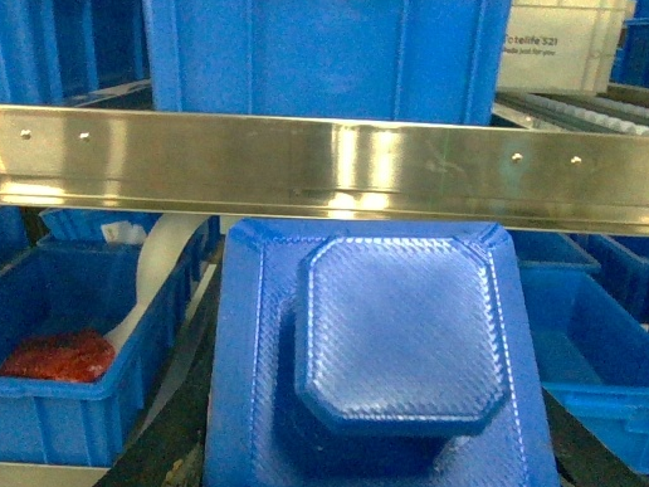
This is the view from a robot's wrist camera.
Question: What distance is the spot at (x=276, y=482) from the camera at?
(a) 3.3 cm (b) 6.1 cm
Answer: b

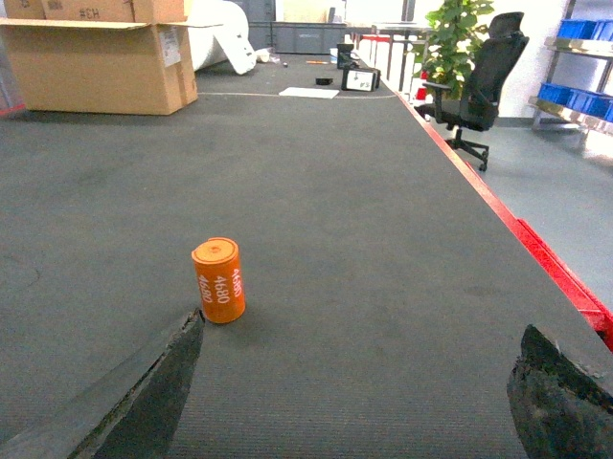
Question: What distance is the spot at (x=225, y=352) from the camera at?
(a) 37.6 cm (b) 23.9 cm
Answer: a

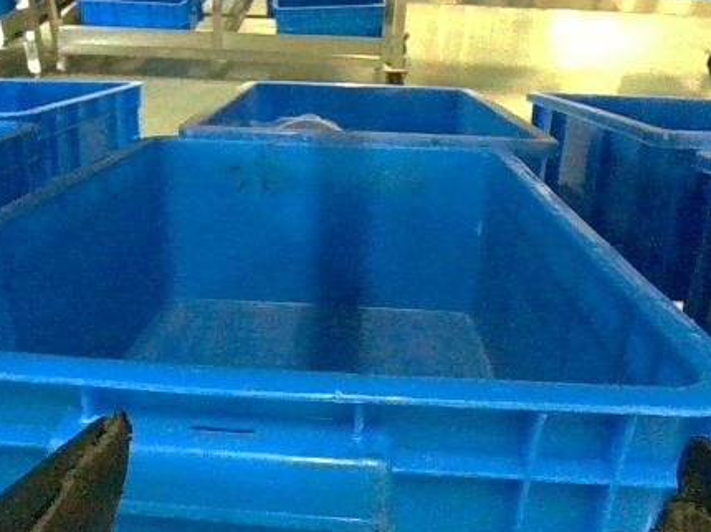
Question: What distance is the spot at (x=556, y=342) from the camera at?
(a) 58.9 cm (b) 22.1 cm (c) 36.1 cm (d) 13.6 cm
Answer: c

